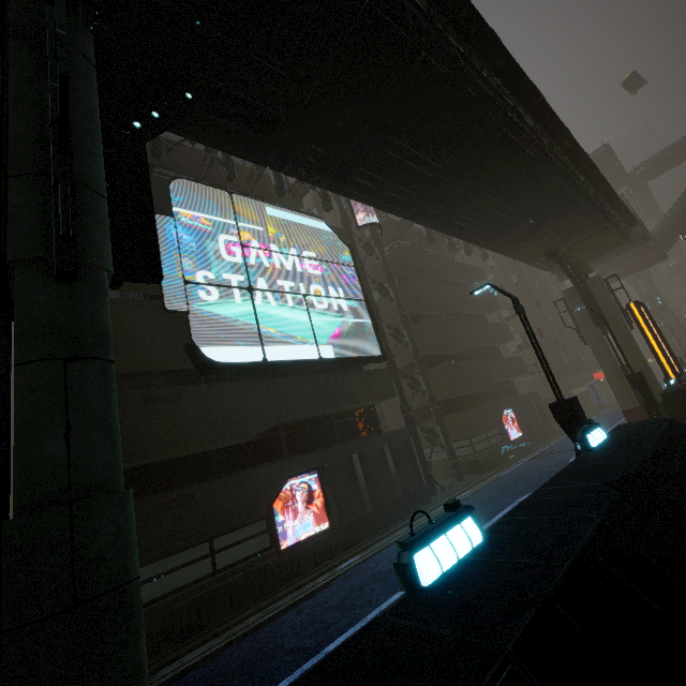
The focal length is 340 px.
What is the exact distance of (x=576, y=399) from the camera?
9.01 meters

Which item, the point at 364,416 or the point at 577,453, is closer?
the point at 577,453

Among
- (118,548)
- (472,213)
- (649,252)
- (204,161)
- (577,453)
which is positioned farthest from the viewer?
(649,252)

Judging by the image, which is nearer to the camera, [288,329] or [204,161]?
[288,329]

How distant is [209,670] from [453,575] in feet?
22.2

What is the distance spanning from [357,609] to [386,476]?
275 inches

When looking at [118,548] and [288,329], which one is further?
[288,329]

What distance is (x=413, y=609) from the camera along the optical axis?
2.87 metres

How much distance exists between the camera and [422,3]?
7.14 meters

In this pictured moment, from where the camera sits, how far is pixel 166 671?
24.0 feet

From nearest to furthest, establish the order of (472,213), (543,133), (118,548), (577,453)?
(118,548) → (577,453) → (543,133) → (472,213)

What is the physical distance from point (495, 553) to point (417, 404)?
62.4 feet

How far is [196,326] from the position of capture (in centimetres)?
1160

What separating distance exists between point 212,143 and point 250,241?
6.35m

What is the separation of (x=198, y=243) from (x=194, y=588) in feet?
36.2

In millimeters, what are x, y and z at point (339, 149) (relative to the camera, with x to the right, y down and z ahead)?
(-104, -5372, 9523)

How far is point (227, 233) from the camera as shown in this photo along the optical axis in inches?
552

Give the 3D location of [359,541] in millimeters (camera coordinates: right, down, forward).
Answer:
(605, 7242, 12492)

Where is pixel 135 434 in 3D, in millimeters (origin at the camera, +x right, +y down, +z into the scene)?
(-5768, 2549, 9539)

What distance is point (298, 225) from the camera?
55.7 ft

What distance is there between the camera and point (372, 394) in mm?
15945

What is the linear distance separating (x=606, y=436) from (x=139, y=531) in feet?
37.6

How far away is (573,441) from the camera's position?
28.5 ft
